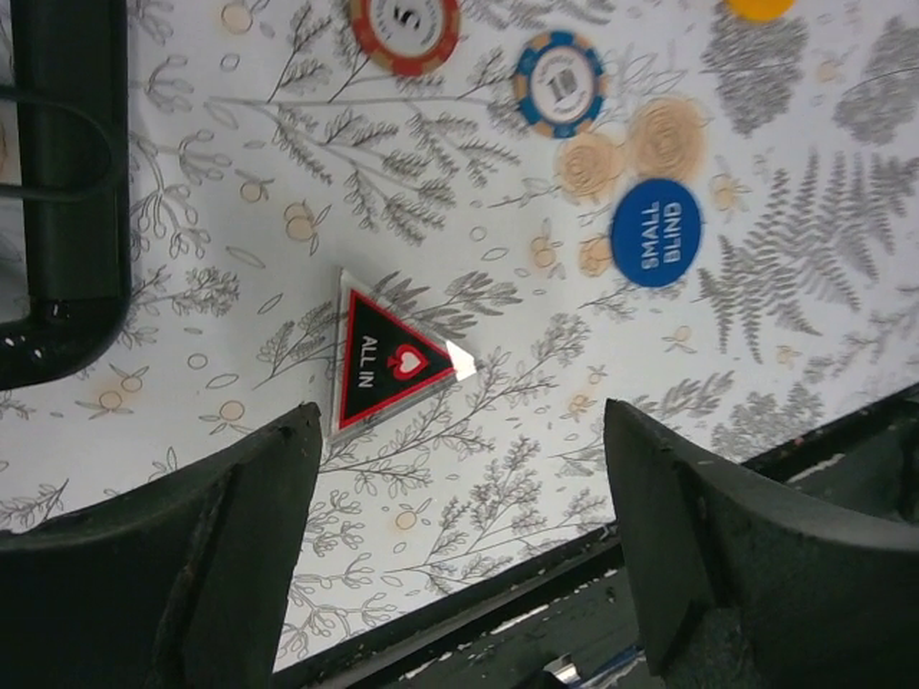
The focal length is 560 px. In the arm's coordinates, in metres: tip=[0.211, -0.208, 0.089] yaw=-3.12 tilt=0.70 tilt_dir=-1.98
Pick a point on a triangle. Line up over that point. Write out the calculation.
Triangle: at (385, 355)
Spot straight below the gripper: (395, 350)
Gap right in the picture ≈ -0.004 m
Gap up in the picture ≈ -0.001 m
Picture right, in the arm's axes = (cos(yaw), sin(yaw)) = (cos(-3.12), sin(-3.12)) = (-1.000, -0.022)
Picture up, in the arm's axes = (-sin(yaw), cos(yaw)) = (0.022, -1.000)
Move = gap right * picture right + gap up * picture up = -0.004 * (-1.000, -0.022) + (-0.001) * (0.022, -1.000) = (0.004, 0.001) m
New position = tip + move = (0.211, -0.208) + (0.004, 0.001) = (0.215, -0.207) m
Length of the move = sqrt(0.004^2 + 0.001^2) = 0.004 m
Lined up before the move (within 0.02 m)? 0.004 < 0.02, so yes
